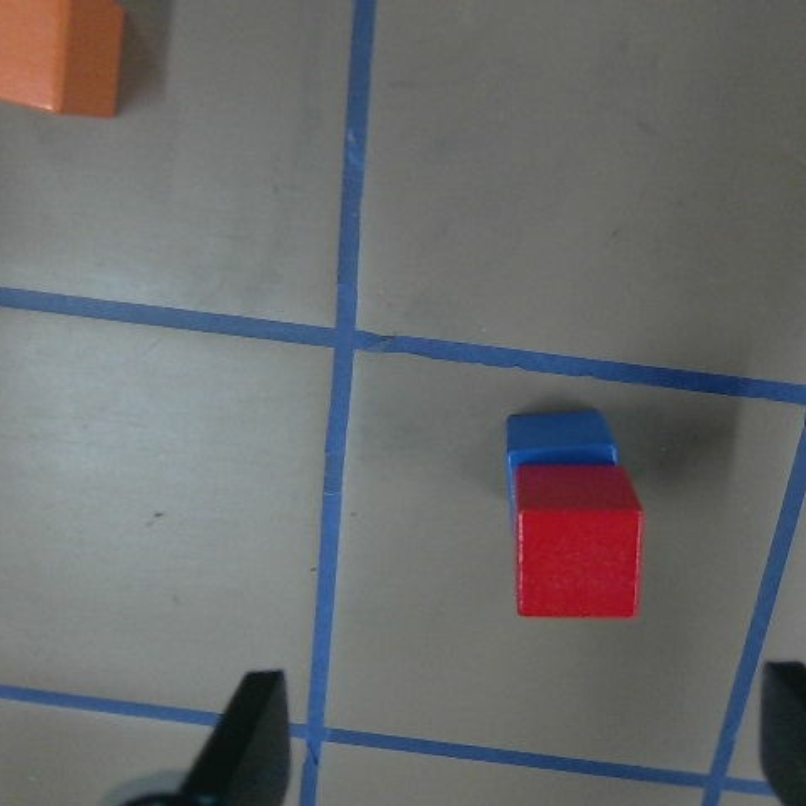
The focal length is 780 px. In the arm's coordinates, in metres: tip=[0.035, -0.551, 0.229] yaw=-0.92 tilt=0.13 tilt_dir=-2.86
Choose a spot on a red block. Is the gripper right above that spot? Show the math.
Red block: at (580, 524)
Where the gripper would land: (508, 406)
Offset right in the image ≈ 0.026 m
Offset up in the image ≈ -0.024 m
Image right, in the arm's axes = (cos(yaw), sin(yaw)) = (cos(-0.92), sin(-0.92)) = (0.606, -0.796)
Image up, in the arm's axes = (-sin(yaw), cos(yaw)) = (0.796, 0.606)
Move = offset right × image right + offset up × image up = 0.026 × (0.606, -0.796) + (-0.024) × (0.796, 0.606) = (-0.003, -0.035) m
New position = tip + move = (0.035, -0.551) + (-0.003, -0.035) = (0.032, -0.586) m
Length of the move = √((-0.003)² + (-0.035)²) = 0.035 m
Lined up (within 0.02 m)? 0.035 ≥ 0.02, so no
